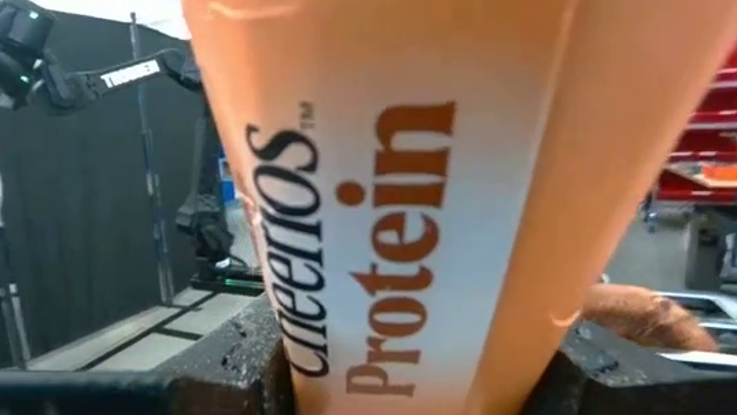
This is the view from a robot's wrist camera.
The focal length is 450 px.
Please report the distance between the lens and point 169,412. Answer in centimeters. roughly 3.5 cm
Let me check the distance from point 434,322 to point 74,298. Answer in centimeters. roughly 241.9 cm
Would you say point 74,298 is behind point 227,362, depth-wise, from the camera's view? Write 1 for yes and 0 for no. 1
